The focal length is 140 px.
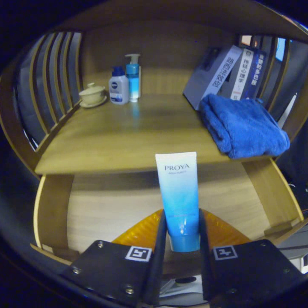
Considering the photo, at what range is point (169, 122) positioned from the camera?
1.015 feet

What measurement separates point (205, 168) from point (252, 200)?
15.8cm

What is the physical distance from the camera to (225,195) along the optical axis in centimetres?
28.6

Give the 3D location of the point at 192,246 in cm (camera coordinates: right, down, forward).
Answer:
(3.0, 9.8, 10.0)

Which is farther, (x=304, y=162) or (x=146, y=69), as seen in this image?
(x=304, y=162)

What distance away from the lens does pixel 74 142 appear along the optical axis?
0.867 ft

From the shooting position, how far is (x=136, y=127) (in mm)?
295

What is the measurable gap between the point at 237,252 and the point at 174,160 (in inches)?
3.54

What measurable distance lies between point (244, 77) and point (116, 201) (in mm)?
471

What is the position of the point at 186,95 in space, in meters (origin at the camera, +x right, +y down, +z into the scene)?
(0.097, -0.218, 0.411)

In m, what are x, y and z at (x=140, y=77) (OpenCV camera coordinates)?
(-0.056, -0.264, 0.370)

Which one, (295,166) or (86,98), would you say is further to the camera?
(295,166)

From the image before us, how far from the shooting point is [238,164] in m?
0.349

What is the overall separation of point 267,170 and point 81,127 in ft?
1.510

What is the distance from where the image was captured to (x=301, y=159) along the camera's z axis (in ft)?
1.843

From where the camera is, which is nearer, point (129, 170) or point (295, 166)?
point (129, 170)

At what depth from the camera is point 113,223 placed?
25.6 centimetres

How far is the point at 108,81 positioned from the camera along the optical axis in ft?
1.317

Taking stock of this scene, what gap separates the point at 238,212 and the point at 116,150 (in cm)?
30.0

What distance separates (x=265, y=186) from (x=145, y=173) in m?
0.302

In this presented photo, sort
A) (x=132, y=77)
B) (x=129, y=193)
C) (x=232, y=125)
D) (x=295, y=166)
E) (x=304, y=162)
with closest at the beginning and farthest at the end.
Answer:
1. (x=232, y=125)
2. (x=129, y=193)
3. (x=132, y=77)
4. (x=304, y=162)
5. (x=295, y=166)

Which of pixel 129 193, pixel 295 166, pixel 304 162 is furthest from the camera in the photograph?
pixel 295 166

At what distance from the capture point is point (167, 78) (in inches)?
16.17
